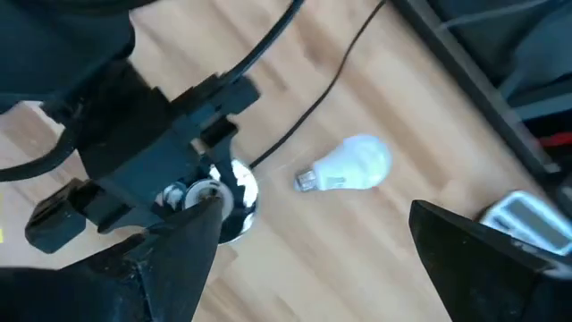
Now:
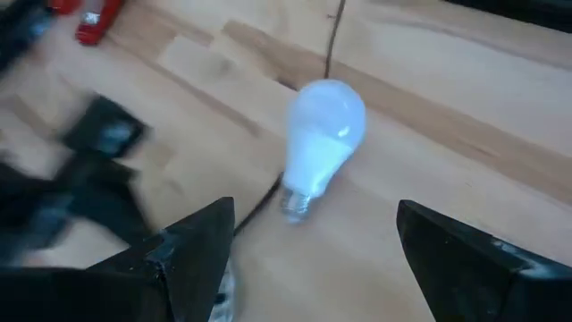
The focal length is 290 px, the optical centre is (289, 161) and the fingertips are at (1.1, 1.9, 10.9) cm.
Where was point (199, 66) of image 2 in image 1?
[243, 9]
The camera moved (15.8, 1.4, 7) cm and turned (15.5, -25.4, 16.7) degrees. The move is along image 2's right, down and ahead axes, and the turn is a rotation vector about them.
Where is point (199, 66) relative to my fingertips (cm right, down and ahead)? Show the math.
Match in image 1: (243, 9)
Lens distortion: small
With the camera's turn undone = (243, 9) rotated by (-15.5, 25.4, -16.7) degrees = (343, 98)
Parallax in x = 343 - 199 = 144 px
Pixels from centre = 343 - 289 = 54 px
Depth = (focal length * move right - pixels from centre * move ahead) / parallax = (290 * 15.8 - 54 * 7) / 144 = (4582 - 378) / 144 = 4204 / 144 = 29.2 cm
Right of the camera = (x - centre x) * depth / focal length = (199 - 289) * 29.2 / 290 = -9.1 cm
Down from the camera = (y - centre y) * depth / focal length = (66 - 161) * 29.2 / 290 = -9.6 cm
Offset = (right, down, depth) - fingertips = (-9.1, -9.6, 29.2) - (1.1, 1.9, 10.9) = (-10.2, -11.5, 18.3) cm
Would closing now pinch that exact spot? no
